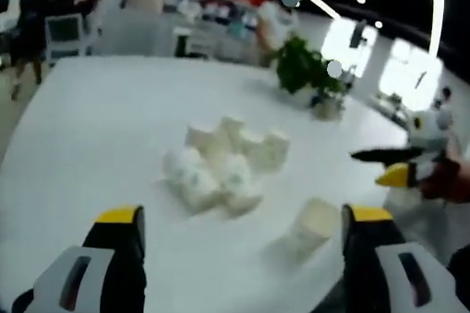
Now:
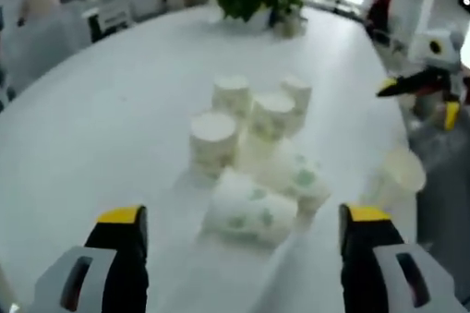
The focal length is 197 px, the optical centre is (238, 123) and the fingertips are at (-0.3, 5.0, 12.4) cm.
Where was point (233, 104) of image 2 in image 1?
[227, 129]
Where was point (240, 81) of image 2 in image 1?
[243, 120]
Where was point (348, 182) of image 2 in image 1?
[280, 221]
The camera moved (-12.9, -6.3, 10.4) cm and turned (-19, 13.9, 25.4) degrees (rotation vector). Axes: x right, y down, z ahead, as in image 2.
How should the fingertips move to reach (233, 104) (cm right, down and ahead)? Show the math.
Match in image 1: (227, 129)
Lens distortion: small
Corrected for the turn = (227, 129) rotated by (19, -13.9, -25.4) degrees = (166, 78)
Disparity in x = 166 − 233 = -67 px
Pixels from centre = 166 − 238 = -72 px
Depth = (focal length × move right − pixels from centre × move ahead) / disparity = (197 × (-12.9) − (-72) × 10.4) / (-67) = (-2541.3 − (-748.8)) / (-67) = -1792.5 / (-67) = 26.8 cm
Right of the camera = (x − centre x) × depth / focal length = (233 − 238) × 26.8 / 197 = -0.7 cm
Down from the camera = (y − centre y) × depth / focal length = (104 − 123) × 26.8 / 197 = -2.6 cm
From the fingertips = (right, down, depth) − fingertips = (-0.7, -2.6, 26.8) − (-0.3, 5.0, 12.4) = (-0.4, -7.6, 14.4) cm
Between the fingers? no
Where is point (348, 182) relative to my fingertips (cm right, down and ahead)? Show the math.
Match in image 1: (280, 221)
Lens distortion: too large to triangulate
Depth ≈ 25.7 cm
Right of the camera ≈ 16.8 cm
Down from the camera ≈ 8.9 cm
From the fingertips = (right, down, depth) − fingertips = (16.8, 8.9, 25.7) − (-0.3, 5.0, 12.4) = (17.1, 3.9, 13.3) cm
Between the fingers? no
